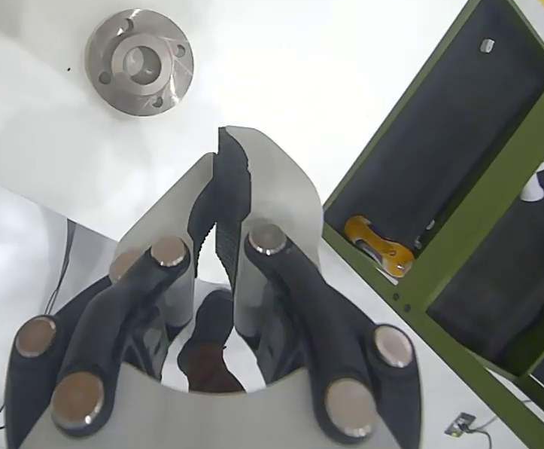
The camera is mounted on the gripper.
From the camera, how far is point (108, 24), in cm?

About 16 cm from the camera.

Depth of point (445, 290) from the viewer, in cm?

Around 63 cm.

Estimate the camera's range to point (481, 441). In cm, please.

Looks like 197 cm.

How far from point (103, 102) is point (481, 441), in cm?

roughly 236 cm

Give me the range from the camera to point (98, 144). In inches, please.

8 in.

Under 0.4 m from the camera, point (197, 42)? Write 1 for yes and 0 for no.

1

